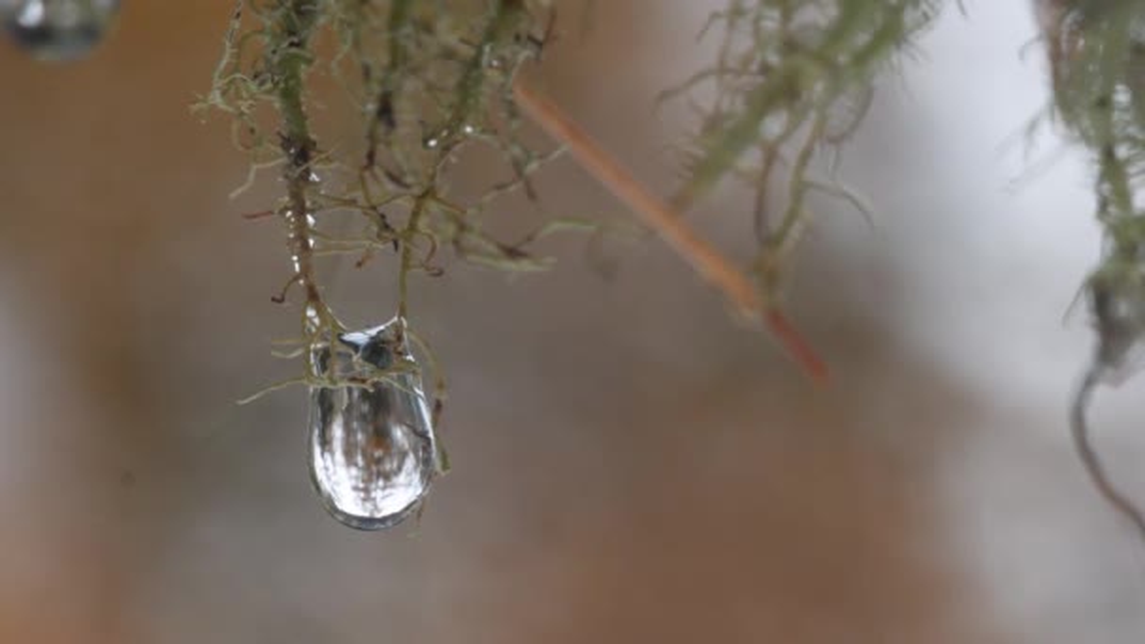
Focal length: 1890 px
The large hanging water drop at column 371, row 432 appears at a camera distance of 0.062 meters.
